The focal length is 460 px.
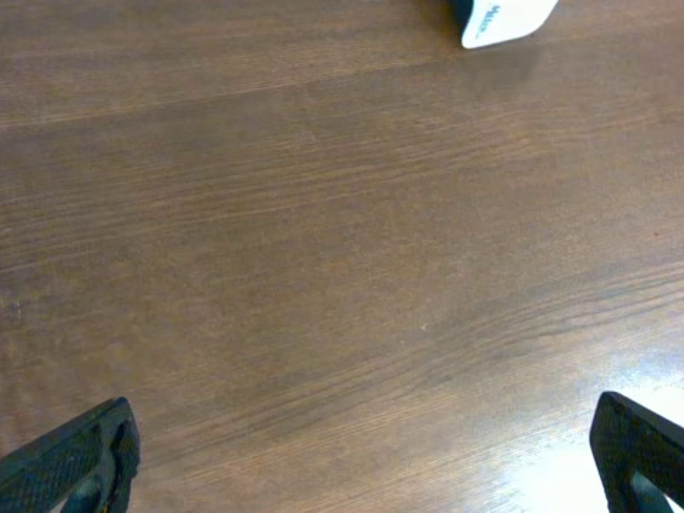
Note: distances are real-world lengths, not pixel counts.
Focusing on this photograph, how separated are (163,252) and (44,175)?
0.11m

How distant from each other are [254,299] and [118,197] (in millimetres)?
131

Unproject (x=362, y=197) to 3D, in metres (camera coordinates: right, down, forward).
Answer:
(0.018, -0.050, 0.393)

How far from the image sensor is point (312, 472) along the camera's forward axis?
35.3cm

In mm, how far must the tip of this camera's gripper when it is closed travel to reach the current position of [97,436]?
49

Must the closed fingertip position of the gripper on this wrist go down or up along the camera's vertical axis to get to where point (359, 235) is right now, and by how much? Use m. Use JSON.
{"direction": "up", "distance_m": 0.051}

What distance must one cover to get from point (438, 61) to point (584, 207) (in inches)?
7.59

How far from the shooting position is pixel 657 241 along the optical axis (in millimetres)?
426

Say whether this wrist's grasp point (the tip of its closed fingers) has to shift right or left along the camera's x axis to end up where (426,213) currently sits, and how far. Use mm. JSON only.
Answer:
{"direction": "right", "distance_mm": 69}

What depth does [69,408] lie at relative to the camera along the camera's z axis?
0.34m

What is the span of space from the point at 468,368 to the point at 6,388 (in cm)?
34.5

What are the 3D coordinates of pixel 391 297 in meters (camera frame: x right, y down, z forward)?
(0.041, 0.034, 0.383)

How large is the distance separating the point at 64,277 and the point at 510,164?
379 mm

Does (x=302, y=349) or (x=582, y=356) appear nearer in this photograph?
(x=302, y=349)

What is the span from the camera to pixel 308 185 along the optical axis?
15.29 inches

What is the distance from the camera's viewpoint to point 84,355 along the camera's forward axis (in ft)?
1.14

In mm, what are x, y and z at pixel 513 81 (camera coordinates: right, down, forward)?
(164, -166, 430)

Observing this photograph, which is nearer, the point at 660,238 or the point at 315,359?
the point at 315,359

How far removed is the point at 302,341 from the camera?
0.37 meters

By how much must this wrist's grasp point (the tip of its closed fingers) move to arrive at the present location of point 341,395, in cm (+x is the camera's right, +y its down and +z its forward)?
(-0.5, 7.5, 27.0)

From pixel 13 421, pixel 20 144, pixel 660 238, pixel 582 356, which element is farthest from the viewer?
pixel 660 238

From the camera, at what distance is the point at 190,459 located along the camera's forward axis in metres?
0.34

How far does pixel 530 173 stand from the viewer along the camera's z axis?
0.42m

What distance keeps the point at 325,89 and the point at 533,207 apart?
21.4 cm

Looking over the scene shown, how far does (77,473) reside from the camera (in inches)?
3.12

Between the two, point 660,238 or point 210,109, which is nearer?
point 210,109

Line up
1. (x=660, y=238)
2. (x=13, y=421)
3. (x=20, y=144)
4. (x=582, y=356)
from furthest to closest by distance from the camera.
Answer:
(x=660, y=238) → (x=582, y=356) → (x=20, y=144) → (x=13, y=421)
